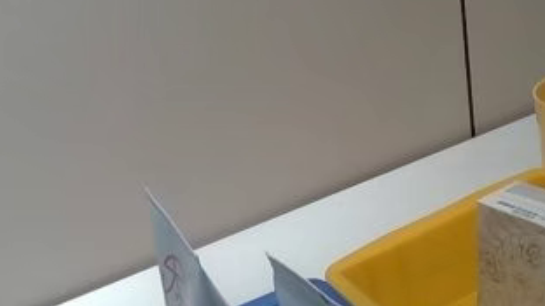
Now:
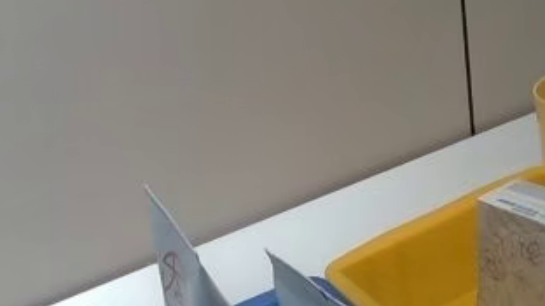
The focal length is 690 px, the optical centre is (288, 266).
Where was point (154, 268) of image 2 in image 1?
[155, 270]
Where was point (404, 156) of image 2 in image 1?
[404, 158]
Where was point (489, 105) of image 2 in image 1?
[490, 107]
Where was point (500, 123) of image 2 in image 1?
[500, 124]
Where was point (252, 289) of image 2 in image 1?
[252, 291]
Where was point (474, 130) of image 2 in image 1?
[474, 131]
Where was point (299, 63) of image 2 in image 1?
[300, 66]
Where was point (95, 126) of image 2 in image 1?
[96, 129]
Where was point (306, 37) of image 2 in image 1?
[307, 40]
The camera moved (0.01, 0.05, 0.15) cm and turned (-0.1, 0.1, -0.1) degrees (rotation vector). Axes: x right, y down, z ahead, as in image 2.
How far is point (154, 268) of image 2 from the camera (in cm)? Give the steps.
Match in image 1: (155, 270)
Lens distortion: small
Without the rotation = (155, 270) rotated by (0.1, -0.1, 0.1) degrees = (154, 269)
Parallax in y = 269 − 268 = 1 px, too small to triangulate
Depth by eye ≈ 58.4 cm
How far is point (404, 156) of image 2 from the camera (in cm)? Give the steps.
Match in image 1: (404, 158)
Lens distortion: small
Without the rotation = (404, 158) rotated by (0.1, -0.1, 0.1) degrees = (403, 157)
Parallax in x = 403 − 404 = -1 px, too small to triangulate
Depth by eye ≈ 67.0 cm
